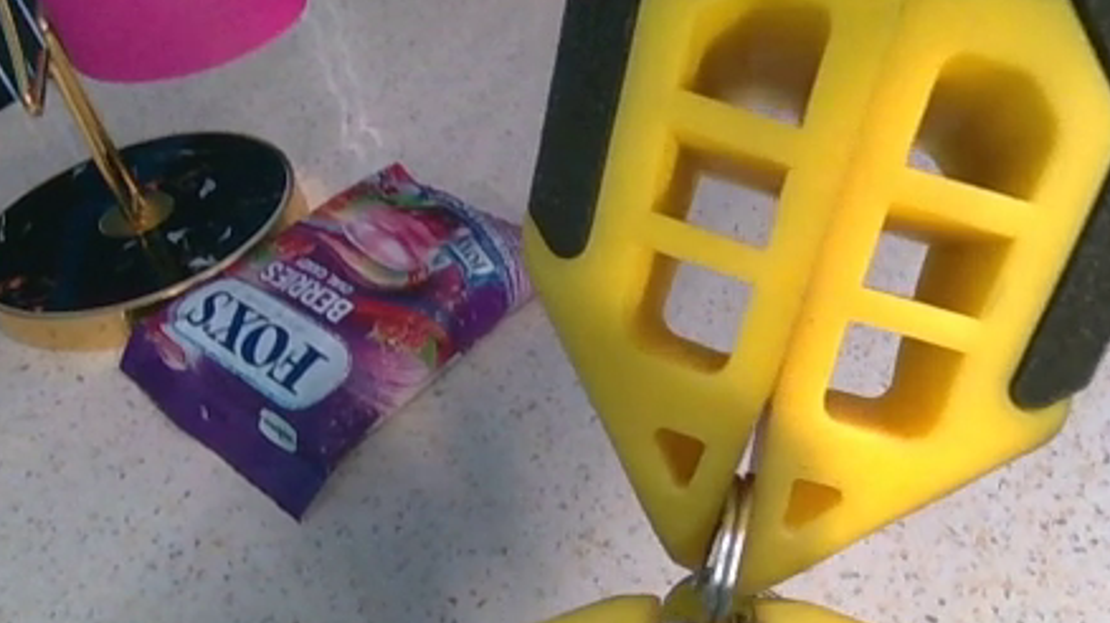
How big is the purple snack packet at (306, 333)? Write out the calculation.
Actual span ≈ 15.2 cm
Edge pixels: (197, 439), (451, 195)
Span in the image = √((451 - 197)² + (439 - 195)²) = 352 px
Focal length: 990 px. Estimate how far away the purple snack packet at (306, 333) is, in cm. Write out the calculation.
Distance from the camera = focal length × actual span / span in the image = 990 × 15.2 / 352 = 42.8 cm
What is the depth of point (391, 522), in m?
0.36
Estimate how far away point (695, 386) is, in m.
0.09
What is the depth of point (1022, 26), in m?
0.07
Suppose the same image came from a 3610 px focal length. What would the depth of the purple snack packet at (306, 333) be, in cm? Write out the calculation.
Distance from the camera = focal length × actual span / span in the image = 3610 × 15.2 / 352 = 155.9 cm
